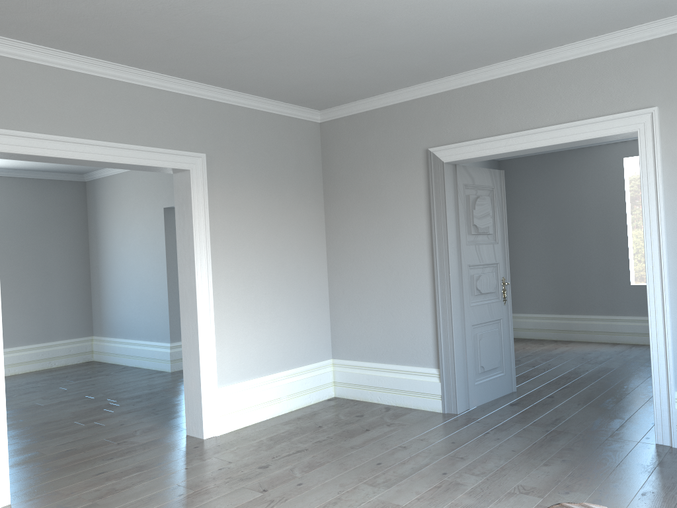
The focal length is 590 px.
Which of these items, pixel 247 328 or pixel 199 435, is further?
pixel 247 328

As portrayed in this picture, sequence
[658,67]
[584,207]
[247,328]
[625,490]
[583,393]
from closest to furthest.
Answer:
[625,490] < [658,67] < [247,328] < [583,393] < [584,207]

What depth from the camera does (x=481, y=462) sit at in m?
3.70

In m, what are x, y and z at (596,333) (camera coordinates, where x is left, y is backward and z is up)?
(-3.49, -7.93, -1.12)

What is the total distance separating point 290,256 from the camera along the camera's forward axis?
5318 mm

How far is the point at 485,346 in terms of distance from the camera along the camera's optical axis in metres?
5.12

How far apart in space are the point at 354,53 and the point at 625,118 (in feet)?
6.15

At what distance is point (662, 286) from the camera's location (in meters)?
3.80

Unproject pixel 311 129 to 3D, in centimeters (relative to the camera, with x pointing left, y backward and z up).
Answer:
(26, -561, 115)

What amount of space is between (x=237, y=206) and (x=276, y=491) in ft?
7.68

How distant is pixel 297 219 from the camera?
541 cm

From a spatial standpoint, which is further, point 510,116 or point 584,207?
point 584,207

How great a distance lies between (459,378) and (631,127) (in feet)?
7.55

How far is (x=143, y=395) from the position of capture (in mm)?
6138

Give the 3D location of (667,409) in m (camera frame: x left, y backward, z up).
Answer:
(-2.14, -3.81, -1.04)

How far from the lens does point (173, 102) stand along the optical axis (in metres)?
4.44

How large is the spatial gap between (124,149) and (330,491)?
2.63 m

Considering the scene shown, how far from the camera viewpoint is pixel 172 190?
7.30 metres

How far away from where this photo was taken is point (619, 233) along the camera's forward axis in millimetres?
7738

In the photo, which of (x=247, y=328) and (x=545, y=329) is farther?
(x=545, y=329)

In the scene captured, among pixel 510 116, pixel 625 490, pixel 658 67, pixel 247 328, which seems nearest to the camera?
pixel 625 490

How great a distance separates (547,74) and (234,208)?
262 cm

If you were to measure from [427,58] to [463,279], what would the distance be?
1822 millimetres
